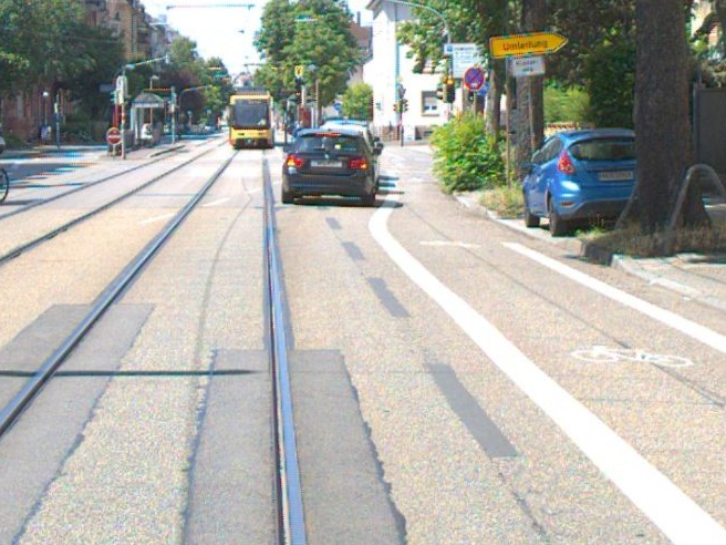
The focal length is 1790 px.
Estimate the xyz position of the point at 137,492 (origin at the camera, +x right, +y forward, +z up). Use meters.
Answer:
(-0.92, 7.39, -0.85)

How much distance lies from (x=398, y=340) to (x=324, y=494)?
5107 millimetres

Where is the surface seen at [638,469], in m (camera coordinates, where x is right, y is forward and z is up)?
(1.22, 8.09, -0.83)

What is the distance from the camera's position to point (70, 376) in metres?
10.9

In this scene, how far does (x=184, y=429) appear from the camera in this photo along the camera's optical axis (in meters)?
9.02

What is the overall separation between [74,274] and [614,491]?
1155 centimetres

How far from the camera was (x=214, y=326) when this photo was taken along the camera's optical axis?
1348 centimetres

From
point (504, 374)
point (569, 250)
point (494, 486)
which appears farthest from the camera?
point (569, 250)

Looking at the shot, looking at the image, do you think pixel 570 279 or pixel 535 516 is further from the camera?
pixel 570 279

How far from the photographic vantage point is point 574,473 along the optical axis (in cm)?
793

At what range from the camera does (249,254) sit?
68.2 feet

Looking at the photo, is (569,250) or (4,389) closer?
(4,389)

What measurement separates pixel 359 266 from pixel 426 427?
402 inches

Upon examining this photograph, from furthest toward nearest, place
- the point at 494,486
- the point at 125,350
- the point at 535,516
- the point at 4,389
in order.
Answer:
the point at 125,350
the point at 4,389
the point at 494,486
the point at 535,516

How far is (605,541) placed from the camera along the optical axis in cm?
669

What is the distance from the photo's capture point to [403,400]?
32.6 feet

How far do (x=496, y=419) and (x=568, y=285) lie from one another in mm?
8807

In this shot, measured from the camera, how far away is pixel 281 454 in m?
8.38

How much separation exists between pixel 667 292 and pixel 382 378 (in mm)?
6813

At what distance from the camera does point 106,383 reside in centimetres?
1048

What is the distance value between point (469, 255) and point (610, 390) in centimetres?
1110

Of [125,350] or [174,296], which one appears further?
[174,296]

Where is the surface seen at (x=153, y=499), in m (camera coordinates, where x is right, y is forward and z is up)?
(-0.85, 7.32, -0.87)
